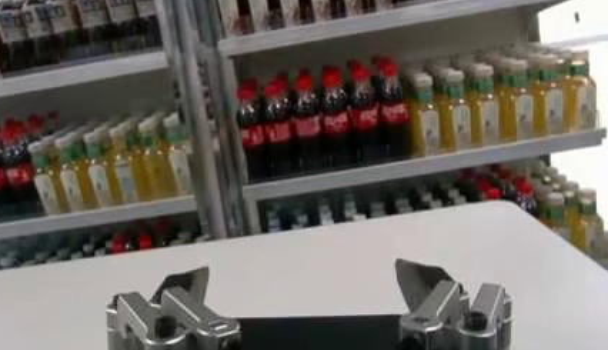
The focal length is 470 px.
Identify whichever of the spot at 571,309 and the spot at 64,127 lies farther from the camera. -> the spot at 64,127
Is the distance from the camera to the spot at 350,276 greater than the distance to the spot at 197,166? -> nope
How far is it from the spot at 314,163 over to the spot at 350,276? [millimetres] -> 695 millimetres
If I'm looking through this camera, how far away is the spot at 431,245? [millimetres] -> 550 millimetres
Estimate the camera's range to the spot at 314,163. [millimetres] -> 1191 millimetres
